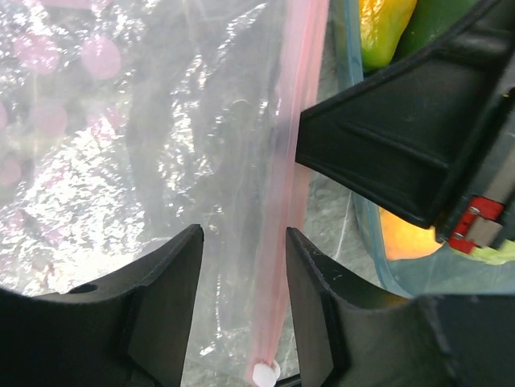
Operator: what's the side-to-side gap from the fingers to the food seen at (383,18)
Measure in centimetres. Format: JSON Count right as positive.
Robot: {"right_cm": 10.3}
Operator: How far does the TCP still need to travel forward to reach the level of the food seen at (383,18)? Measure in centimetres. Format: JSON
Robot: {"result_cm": 18.1}
